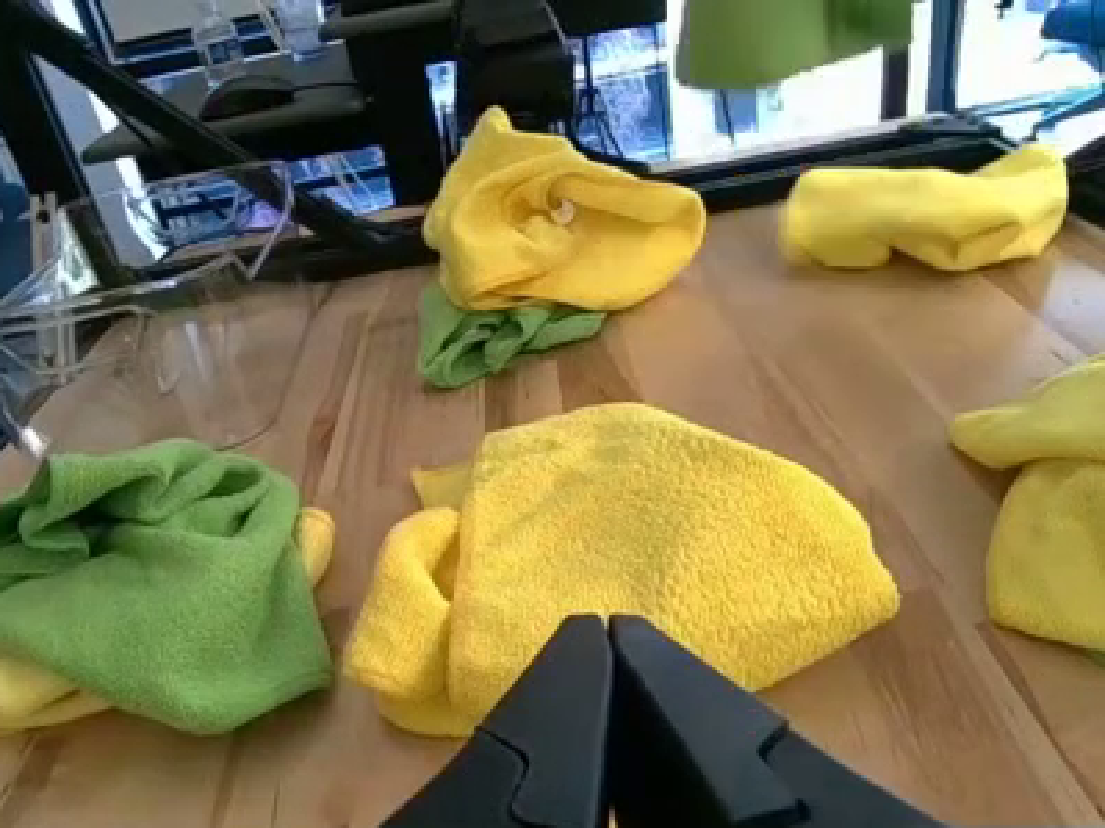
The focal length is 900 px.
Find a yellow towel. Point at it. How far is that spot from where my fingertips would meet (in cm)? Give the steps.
Where the fingertips would meet: at (618, 653), depth ≈ 10.9 cm
Yellow towel: at (552, 231), depth ≈ 55.3 cm
Forward = object depth − fingertip depth = 55.3 − 10.9 = 44.4 cm
Right of the fingertips ≈ 0.3 cm
Down from the fingertips ≈ -18.4 cm
Total distance = √(forward² + right² + down²) = √(44.4² + 0.3² + (-18.4)²) = 48.1 cm
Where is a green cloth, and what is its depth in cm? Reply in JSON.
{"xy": [128, 580], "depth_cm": 34.0}
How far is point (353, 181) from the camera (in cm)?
118.2
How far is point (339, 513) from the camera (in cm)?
44.6
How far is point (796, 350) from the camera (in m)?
0.511
